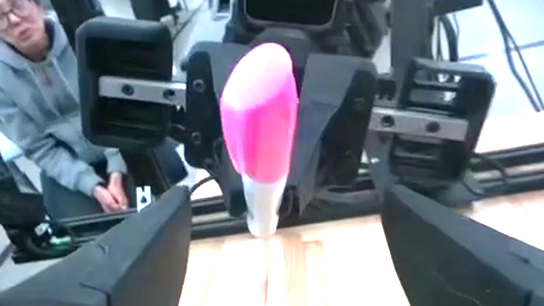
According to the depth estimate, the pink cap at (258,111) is 7.8 centimetres from the camera.
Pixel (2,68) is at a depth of 110.4 centimetres.
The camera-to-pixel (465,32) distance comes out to 312.6 centimetres.
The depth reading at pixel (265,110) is 7.8 centimetres.
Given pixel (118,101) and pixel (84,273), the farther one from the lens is pixel (118,101).
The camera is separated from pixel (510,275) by 6.5 centimetres.
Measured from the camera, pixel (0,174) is 59.9 centimetres away.
